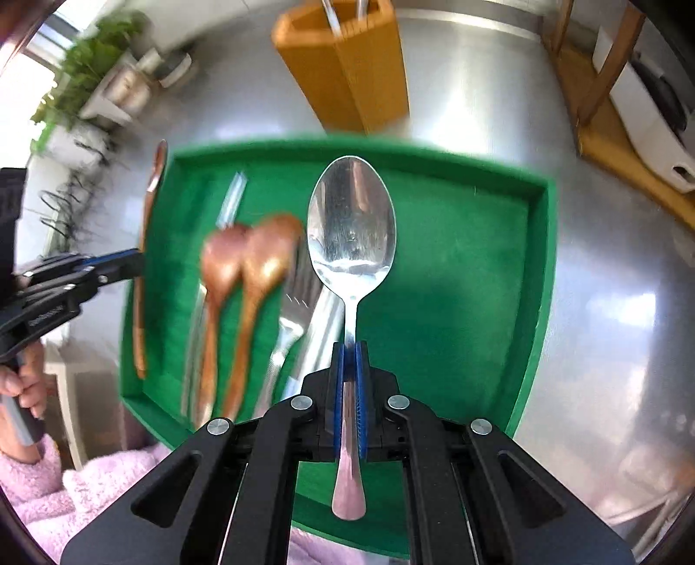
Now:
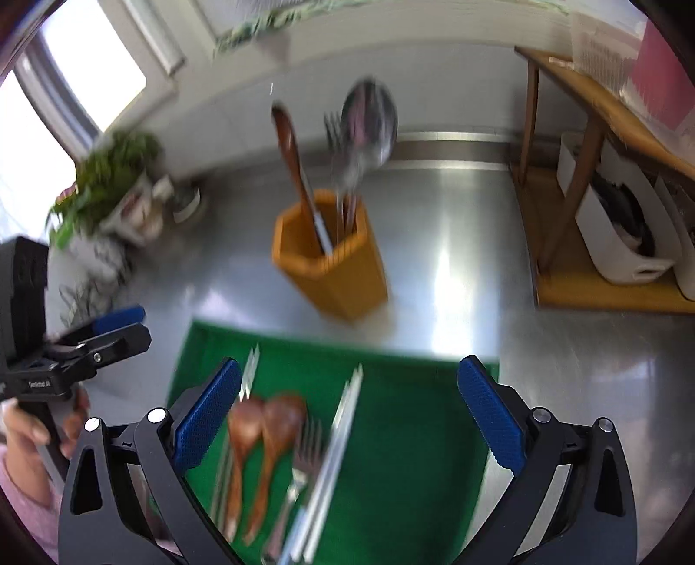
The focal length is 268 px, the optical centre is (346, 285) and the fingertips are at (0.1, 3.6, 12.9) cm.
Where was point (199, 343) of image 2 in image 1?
[178, 180]
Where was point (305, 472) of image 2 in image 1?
[297, 320]
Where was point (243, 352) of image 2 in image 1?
[227, 179]
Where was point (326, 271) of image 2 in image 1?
[344, 39]
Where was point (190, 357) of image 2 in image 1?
[167, 195]
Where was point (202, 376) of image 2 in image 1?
[178, 216]
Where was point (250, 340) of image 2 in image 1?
[237, 163]
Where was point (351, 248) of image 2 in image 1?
[374, 23]
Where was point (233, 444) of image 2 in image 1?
[206, 294]
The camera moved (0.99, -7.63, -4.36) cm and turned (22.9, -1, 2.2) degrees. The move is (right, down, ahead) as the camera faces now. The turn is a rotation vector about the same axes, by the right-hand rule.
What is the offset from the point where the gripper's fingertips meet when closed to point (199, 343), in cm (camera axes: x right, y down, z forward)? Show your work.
Match in image 1: (178, 180)
Lens distortion: too large to triangulate
Estimated depth ≈ 28.7 cm
Right of the camera ≈ -18.1 cm
Down from the camera ≈ 7.1 cm
Offset = (right, down, depth) - fingertips = (-18.1, 7.1, 28.7) - (0.1, 3.6, 12.9) = (-18.2, 3.5, 15.8) cm
Between the fingers? no
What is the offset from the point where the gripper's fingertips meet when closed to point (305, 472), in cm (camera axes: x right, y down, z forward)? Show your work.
Match in image 1: (297, 320)
Lens distortion: too large to triangulate
Estimated depth ≈ 19.4 cm
Right of the camera ≈ -3.7 cm
Down from the camera ≈ 16.6 cm
Offset = (right, down, depth) - fingertips = (-3.7, 16.6, 19.4) - (0.1, 3.6, 12.9) = (-3.8, 13.0, 6.5) cm
Between the fingers? no
